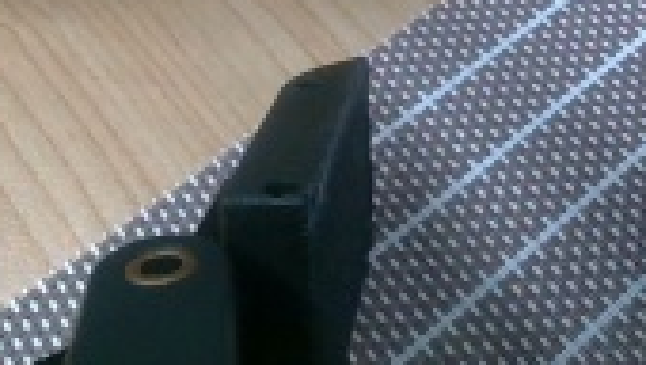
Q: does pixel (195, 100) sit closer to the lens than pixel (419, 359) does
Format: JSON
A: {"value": false}
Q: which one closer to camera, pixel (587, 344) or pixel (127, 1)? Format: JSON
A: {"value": "pixel (587, 344)"}
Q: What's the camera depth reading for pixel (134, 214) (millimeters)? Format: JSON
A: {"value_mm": 116}
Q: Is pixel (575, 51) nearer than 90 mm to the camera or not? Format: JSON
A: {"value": false}
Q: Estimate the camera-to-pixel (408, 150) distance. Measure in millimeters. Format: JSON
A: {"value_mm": 115}
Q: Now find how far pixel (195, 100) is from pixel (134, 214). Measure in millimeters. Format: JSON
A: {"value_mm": 19}
